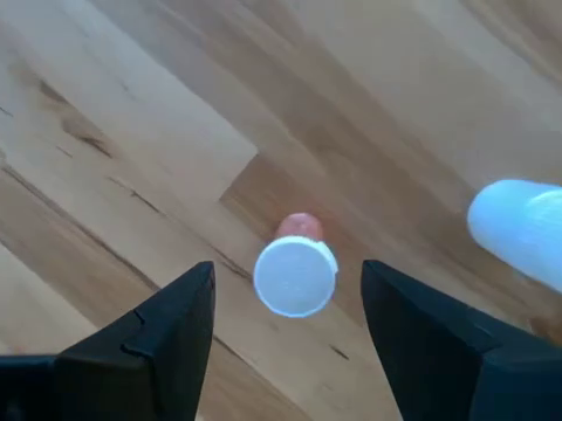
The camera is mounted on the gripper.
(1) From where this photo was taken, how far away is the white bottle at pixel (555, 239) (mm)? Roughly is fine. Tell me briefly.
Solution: The white bottle at pixel (555, 239) sits about 119 mm away.
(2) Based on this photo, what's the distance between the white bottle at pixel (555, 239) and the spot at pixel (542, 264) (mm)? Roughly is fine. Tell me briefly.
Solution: roughly 10 mm
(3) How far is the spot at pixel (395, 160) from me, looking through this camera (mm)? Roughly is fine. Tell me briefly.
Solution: Its depth is about 176 mm.
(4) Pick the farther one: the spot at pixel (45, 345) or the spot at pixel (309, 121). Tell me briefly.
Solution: The spot at pixel (45, 345) is the farther one.
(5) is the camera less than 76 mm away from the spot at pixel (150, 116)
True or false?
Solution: false
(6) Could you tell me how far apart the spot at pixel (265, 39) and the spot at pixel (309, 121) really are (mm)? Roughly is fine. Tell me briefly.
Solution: It comes to 42 mm.
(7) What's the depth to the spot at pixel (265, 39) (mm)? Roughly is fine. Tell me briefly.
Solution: I'd say 171 mm.
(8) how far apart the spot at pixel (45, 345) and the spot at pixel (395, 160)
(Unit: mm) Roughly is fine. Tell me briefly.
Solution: My estimate is 215 mm.
